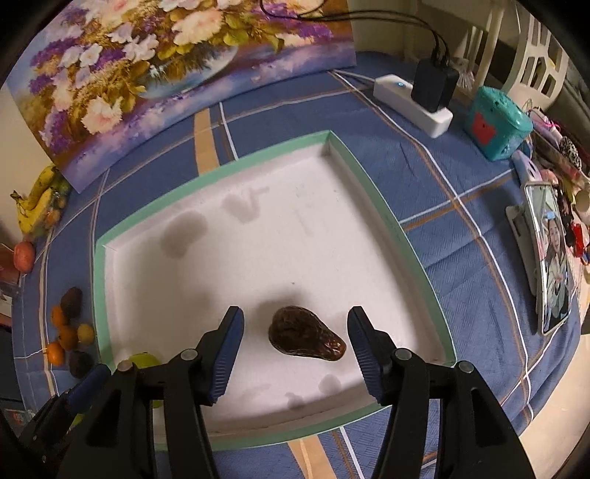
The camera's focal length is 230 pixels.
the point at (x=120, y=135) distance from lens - 26 cm
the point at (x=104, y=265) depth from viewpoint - 20 cm
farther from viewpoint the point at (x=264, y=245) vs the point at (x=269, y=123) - the point at (x=269, y=123)
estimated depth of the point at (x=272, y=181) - 22 cm
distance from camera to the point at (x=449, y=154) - 21 cm
